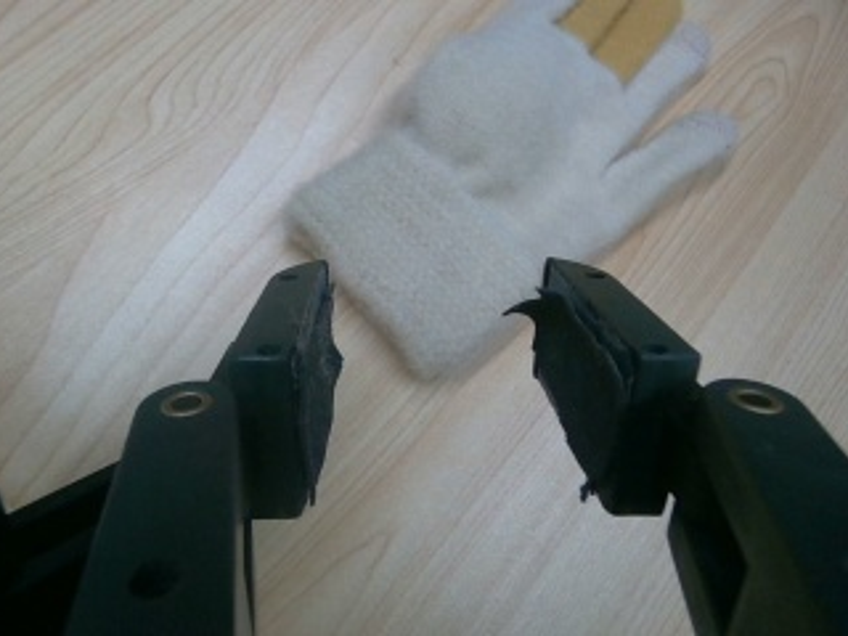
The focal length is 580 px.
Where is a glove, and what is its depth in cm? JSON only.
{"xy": [504, 178], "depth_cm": 19.1}
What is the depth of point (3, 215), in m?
0.18
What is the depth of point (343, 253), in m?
0.18
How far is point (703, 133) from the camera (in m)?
0.22
